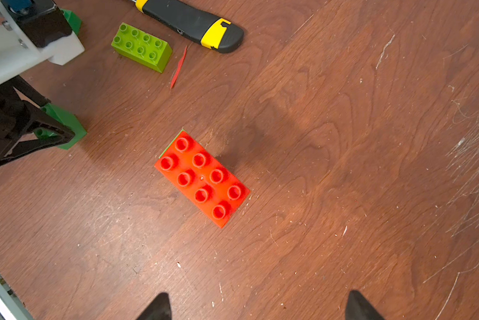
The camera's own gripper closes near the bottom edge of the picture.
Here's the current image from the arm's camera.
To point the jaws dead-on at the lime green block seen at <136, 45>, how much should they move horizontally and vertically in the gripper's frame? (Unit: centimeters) The gripper should go 15.3 cm left and 7.1 cm up.
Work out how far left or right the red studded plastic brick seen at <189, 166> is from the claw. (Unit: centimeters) 5.1 cm left.
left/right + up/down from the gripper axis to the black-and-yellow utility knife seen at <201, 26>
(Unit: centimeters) Go 7.5 cm left and 9.0 cm up.
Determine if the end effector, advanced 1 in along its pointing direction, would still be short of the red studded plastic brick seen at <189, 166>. yes
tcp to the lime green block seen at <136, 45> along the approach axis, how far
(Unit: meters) 0.269 m ahead.
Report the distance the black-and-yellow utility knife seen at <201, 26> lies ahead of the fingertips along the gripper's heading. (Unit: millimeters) 285 mm or so.
